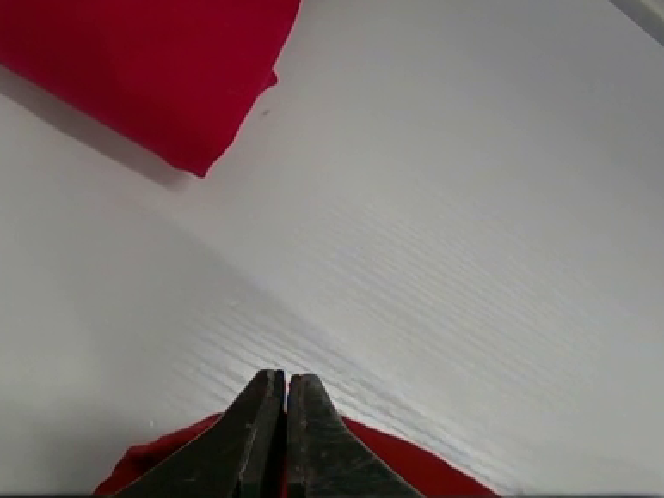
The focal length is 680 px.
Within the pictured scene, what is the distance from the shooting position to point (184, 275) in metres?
0.268

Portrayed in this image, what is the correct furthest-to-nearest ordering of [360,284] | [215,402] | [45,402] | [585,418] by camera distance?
[585,418] > [360,284] > [215,402] > [45,402]

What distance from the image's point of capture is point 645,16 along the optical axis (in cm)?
43.3

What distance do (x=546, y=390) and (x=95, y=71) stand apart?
24.0 cm

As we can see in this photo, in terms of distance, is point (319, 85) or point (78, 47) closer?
point (78, 47)

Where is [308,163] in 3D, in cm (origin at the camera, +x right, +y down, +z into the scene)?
(-1.1, -3.7, 30.3)

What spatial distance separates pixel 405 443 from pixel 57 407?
5.55 inches

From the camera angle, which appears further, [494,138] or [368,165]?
[494,138]

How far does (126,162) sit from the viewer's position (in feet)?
0.892

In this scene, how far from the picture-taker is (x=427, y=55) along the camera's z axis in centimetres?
34.5

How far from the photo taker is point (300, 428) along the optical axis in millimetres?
104

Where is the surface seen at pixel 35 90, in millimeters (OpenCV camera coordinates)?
(-117, -62, 266)

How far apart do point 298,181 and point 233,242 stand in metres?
0.042

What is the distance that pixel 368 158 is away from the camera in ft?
1.037

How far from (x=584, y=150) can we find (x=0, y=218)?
28.8 centimetres

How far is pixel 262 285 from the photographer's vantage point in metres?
0.279

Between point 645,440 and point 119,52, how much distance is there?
30.0 cm

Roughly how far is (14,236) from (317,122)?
0.138 metres

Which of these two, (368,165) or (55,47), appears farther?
(368,165)

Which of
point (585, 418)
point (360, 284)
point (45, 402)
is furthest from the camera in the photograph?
point (585, 418)

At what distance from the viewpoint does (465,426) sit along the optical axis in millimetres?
297

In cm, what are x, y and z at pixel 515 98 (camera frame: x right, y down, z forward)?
(9.5, -7.7, 36.0)

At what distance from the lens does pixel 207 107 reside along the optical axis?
25.2 cm
